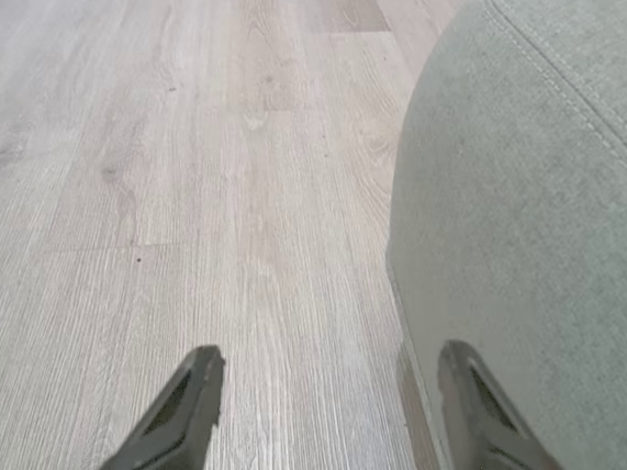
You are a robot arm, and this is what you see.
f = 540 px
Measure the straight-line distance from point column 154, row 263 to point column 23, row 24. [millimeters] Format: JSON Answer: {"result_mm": 860}
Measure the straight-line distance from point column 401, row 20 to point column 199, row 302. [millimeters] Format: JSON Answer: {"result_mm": 860}
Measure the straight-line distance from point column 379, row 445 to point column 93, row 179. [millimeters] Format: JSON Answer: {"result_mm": 550}
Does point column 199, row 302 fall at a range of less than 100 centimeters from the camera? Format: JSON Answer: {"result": true}
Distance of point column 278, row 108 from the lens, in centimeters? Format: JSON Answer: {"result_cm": 92.6}
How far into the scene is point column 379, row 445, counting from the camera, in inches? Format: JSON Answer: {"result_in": 18.5}
